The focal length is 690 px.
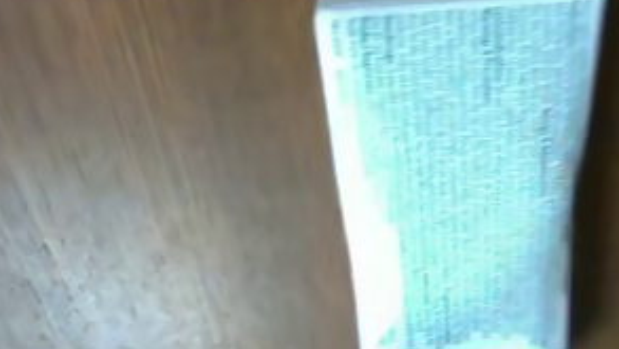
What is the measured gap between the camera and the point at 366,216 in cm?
14.0

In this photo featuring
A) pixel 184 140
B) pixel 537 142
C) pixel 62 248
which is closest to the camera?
pixel 537 142

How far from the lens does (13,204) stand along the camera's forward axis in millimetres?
187

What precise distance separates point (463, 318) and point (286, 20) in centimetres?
7.7

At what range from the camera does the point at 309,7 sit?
0.15m

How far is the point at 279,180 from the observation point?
174mm

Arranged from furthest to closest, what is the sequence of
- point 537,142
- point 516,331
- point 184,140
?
point 184,140 → point 516,331 → point 537,142

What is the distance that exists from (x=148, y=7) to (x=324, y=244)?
0.07 meters

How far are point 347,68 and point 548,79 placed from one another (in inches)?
1.44

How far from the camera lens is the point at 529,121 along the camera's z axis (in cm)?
12.5

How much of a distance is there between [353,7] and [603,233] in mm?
95

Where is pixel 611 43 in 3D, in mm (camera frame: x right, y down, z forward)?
(67, -29, 146)

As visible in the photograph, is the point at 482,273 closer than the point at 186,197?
Yes

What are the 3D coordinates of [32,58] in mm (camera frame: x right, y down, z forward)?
(-64, -27, 165)

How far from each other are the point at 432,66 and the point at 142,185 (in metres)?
0.09

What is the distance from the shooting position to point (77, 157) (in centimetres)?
17.7

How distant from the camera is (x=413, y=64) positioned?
0.12 meters

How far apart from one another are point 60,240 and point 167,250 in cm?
2.9

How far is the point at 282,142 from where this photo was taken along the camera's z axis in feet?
0.55

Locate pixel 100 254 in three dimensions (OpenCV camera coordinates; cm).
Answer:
(-5.6, 2.2, 19.2)

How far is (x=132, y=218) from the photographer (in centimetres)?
18.5

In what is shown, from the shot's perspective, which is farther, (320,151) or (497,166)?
(320,151)

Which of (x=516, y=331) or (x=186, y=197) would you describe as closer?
(x=516, y=331)
